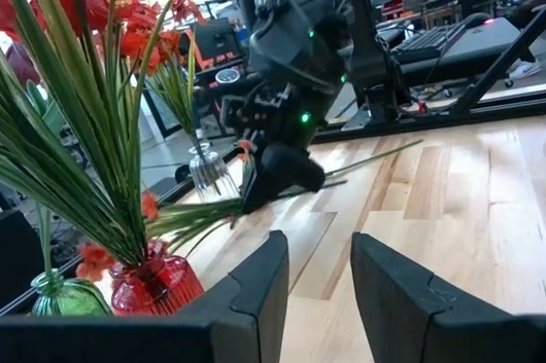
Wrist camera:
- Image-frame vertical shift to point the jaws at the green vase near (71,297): down
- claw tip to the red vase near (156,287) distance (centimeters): 13.8
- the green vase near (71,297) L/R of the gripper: left
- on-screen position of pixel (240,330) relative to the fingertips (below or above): below
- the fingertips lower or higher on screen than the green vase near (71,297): higher
